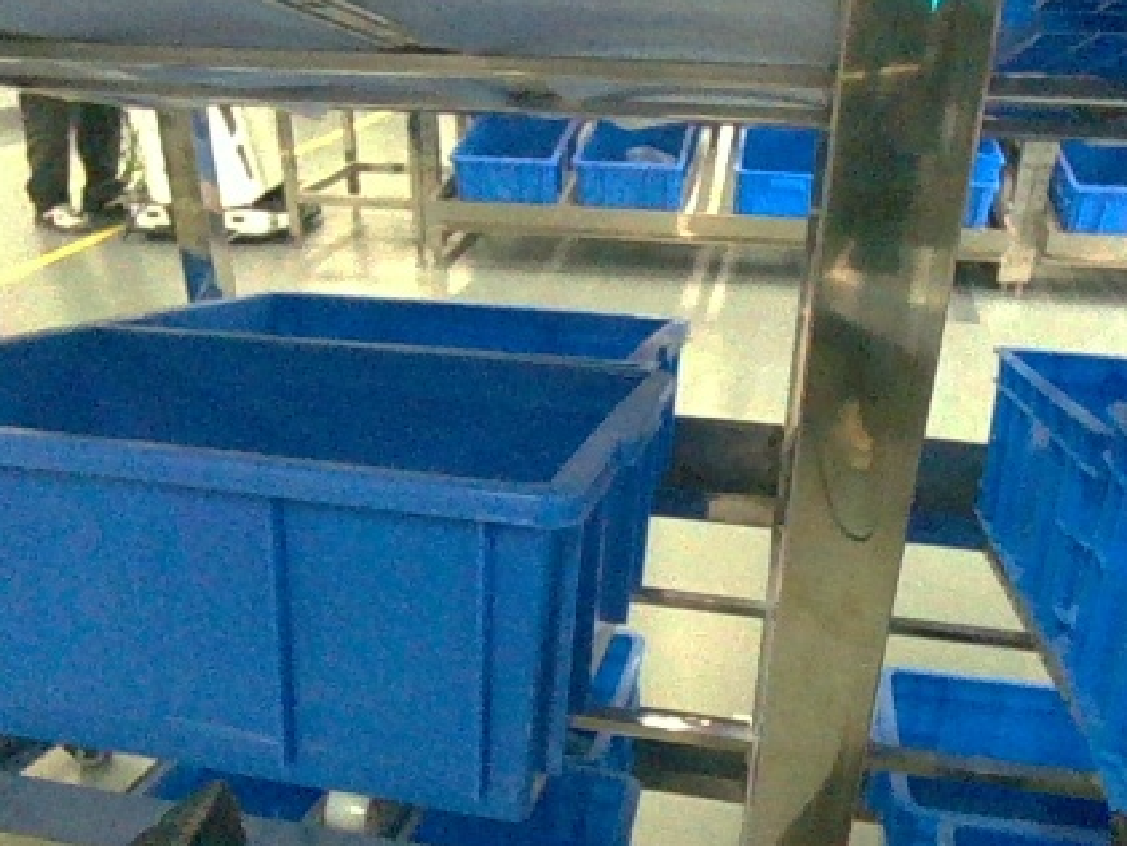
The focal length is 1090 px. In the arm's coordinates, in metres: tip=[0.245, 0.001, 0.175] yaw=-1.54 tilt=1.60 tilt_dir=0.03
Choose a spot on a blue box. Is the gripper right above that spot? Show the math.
Blue box: at (287, 563)
Spot straight below the gripper: below the picture
Gap right in the picture ~ -0.150 m
Gap up in the picture ~ 0.354 m
Picture right, in the arm's axes = (cos(yaw), sin(yaw)) = (cos(-1.54), sin(-1.54)) = (0.031, -1.000)
Picture up, in the arm's axes = (-sin(yaw), cos(yaw)) = (1.000, 0.031)
Move = gap right * picture right + gap up * picture up = -0.150 * (0.031, -1.000) + 0.354 * (1.000, 0.031) = (0.349, 0.161) m
New position = tip + move = (0.245, 0.001) + (0.349, 0.161) = (0.594, 0.162) m
Length of the move = sqrt(0.349**2 + 0.161**2) = 0.384 m
Lined up (within 0.02 m)? 0.384 >= 0.02, so no
